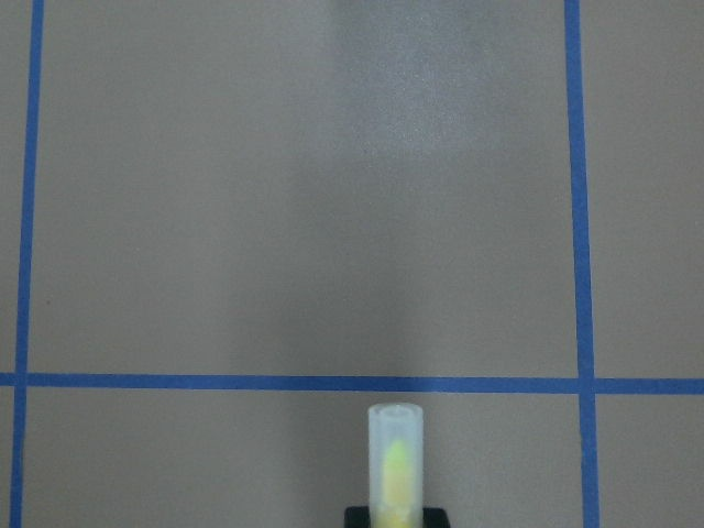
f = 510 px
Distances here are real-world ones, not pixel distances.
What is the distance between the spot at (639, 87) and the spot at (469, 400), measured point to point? 23.7cm.
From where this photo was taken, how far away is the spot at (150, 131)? 37.9cm.
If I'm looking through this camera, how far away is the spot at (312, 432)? 34.9cm.
